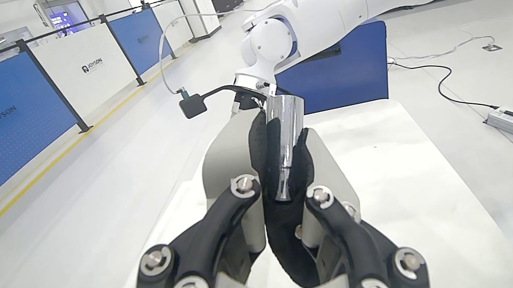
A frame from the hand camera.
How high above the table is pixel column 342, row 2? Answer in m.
0.324
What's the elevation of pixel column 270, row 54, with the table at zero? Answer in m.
0.275
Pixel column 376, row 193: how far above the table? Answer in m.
0.000
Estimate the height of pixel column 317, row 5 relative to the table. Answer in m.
0.330
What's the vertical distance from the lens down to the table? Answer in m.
0.383
